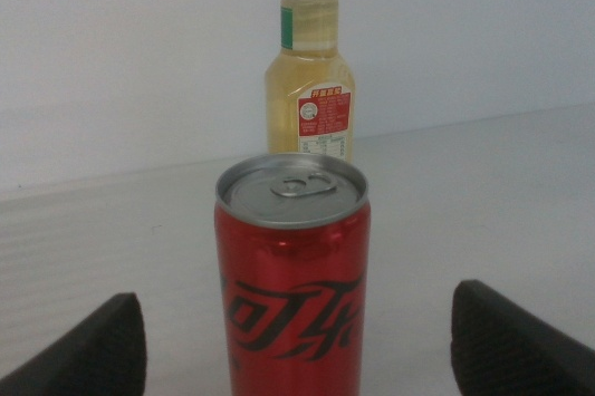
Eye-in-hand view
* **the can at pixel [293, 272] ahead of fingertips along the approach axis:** 4 cm
